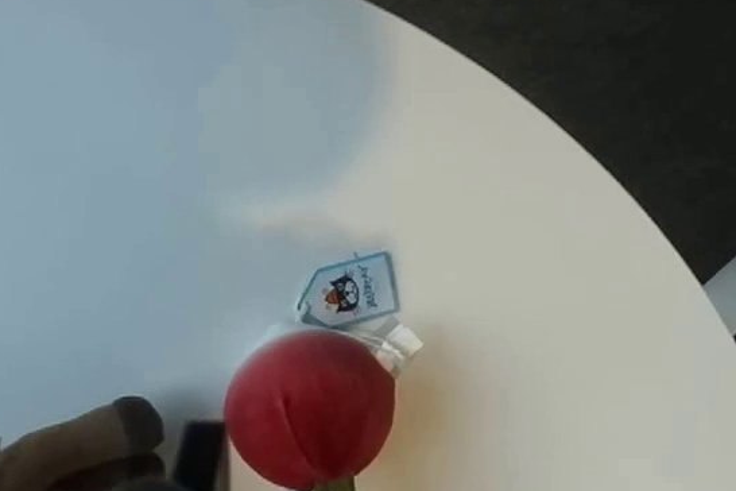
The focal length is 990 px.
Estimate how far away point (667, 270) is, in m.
0.520
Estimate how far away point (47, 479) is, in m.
0.448
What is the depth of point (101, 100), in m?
0.460
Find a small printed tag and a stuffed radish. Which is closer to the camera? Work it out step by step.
Small printed tag: at (349, 292), depth ≈ 50.0 cm
Stuffed radish: at (310, 405), depth ≈ 43.1 cm
Comparison: 43.1 < 50.0
Answer: stuffed radish
